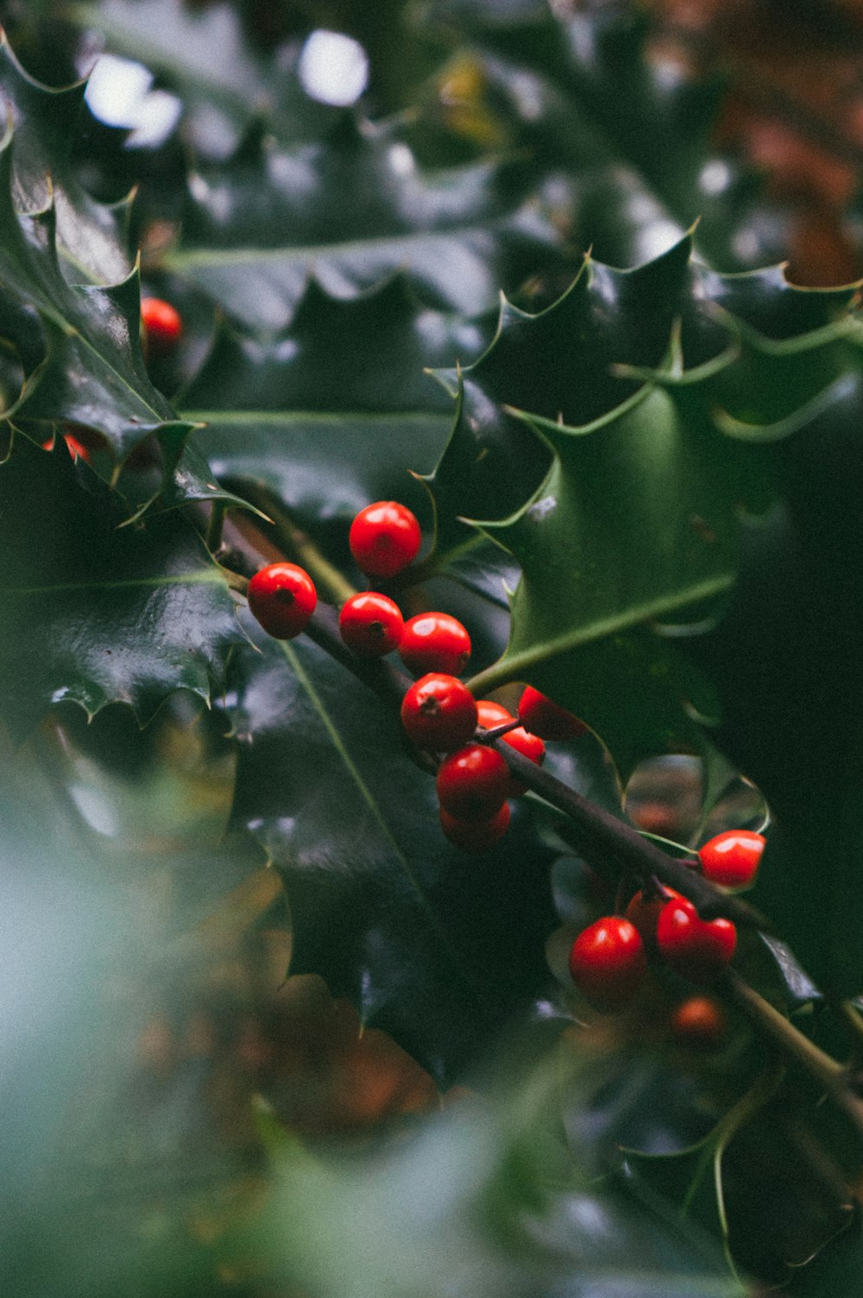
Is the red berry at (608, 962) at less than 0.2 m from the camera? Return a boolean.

true

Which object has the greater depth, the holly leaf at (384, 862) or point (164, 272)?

point (164, 272)

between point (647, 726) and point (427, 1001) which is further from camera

point (427, 1001)

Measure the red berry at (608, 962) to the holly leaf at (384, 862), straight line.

about 0.032 m

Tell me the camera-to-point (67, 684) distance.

about 0.131 m

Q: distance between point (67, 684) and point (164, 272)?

about 0.094 m

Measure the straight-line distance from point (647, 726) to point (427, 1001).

about 0.044 m

